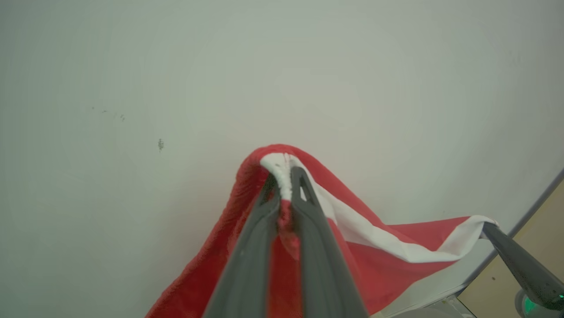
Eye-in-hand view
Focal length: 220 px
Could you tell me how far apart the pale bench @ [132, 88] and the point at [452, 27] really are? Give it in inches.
About 15.6 inches
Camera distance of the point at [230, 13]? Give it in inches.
About 6.2 inches
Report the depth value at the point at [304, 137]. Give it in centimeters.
About 23.7 centimeters
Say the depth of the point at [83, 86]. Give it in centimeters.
About 13.6 centimeters
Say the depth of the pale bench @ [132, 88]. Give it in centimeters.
About 14.9 centimeters
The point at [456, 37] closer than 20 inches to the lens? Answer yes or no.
Yes
